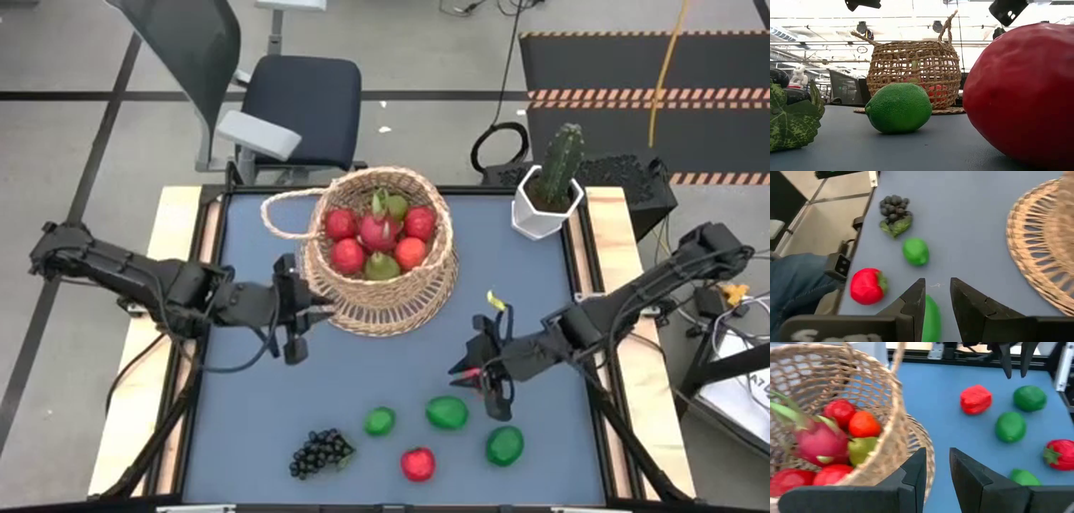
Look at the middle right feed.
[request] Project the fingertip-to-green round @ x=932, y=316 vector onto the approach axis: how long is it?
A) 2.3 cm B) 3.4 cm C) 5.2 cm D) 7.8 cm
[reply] D)
